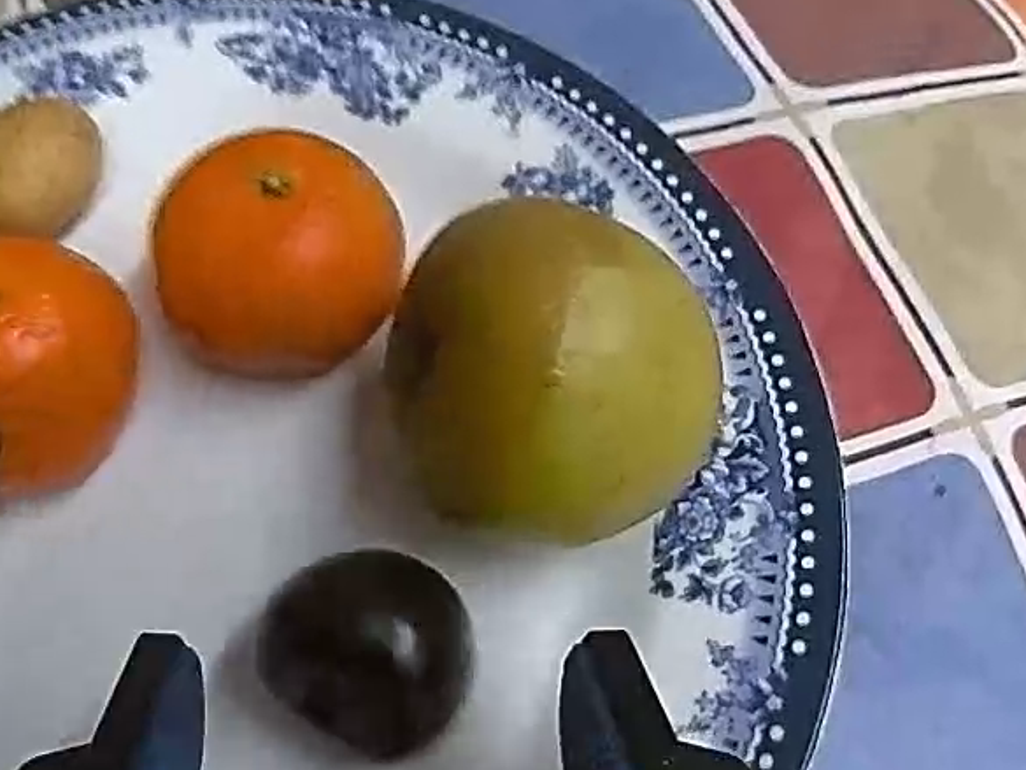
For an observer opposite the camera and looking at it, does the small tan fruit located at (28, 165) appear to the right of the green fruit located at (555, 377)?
Yes
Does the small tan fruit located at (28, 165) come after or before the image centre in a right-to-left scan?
After
